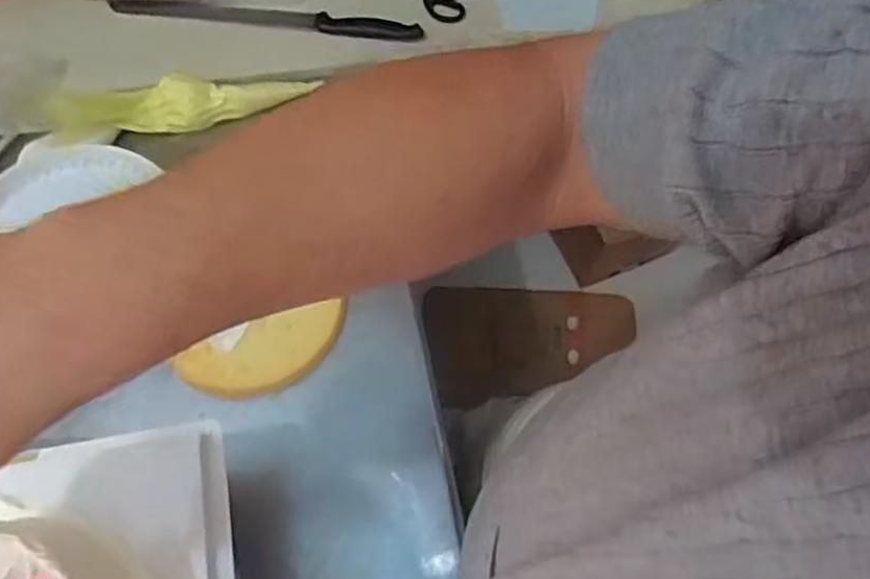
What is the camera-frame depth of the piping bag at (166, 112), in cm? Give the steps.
Opposite edges: (43, 104), (320, 86)
Real size across the view: about 30.0 cm
Size in the image = sqrt((320 - 43)^2 + (104 - 86)^2) = 278 px
Focal length: about 700 px
Depth = focal length * real size / size in the image = 700 * 30.0 / 278 = 75.5 cm
